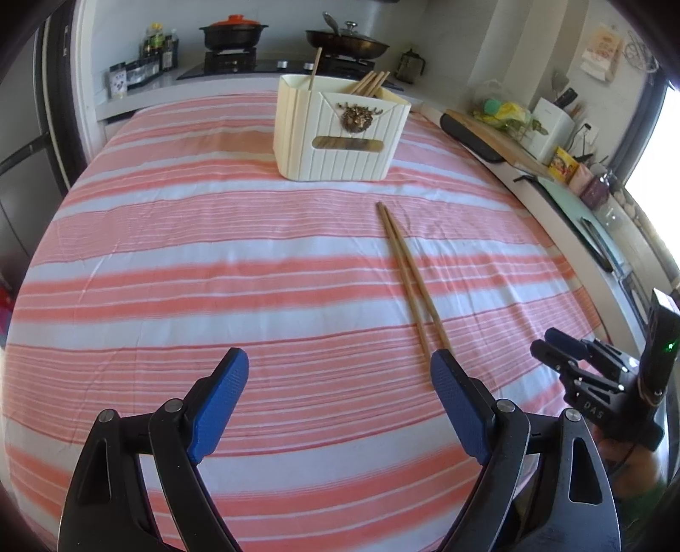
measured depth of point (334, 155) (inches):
12.0
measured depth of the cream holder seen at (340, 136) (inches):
11.3
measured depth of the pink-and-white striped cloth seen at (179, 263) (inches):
8.3
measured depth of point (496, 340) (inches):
9.2
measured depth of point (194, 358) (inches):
6.6
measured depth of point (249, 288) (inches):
8.4
